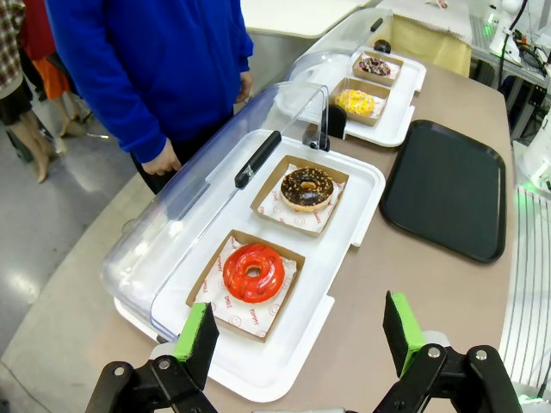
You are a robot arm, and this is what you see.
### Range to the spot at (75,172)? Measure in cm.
about 204.0 cm

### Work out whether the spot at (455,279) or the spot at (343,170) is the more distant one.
the spot at (343,170)

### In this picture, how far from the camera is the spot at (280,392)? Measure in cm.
about 35.5 cm

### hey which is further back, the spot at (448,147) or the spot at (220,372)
the spot at (448,147)

